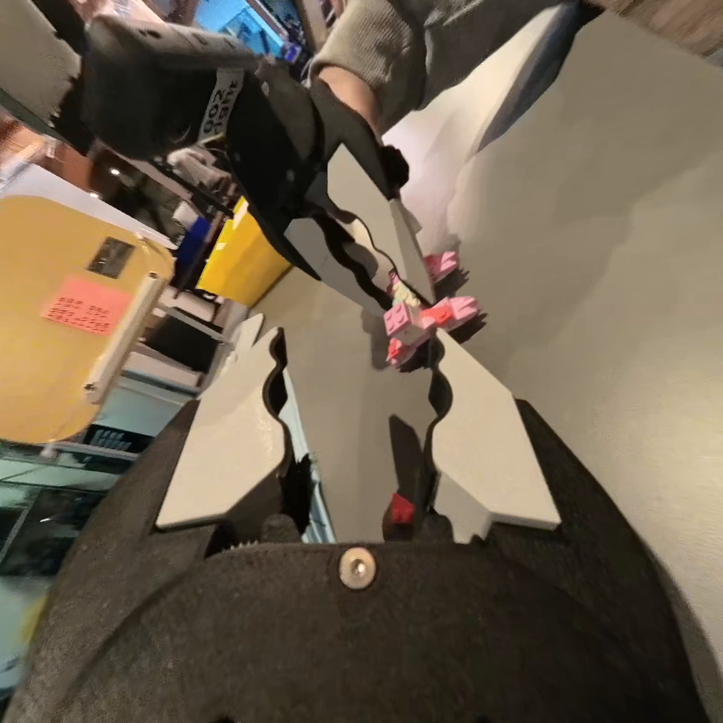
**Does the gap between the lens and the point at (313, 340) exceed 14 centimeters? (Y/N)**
Y

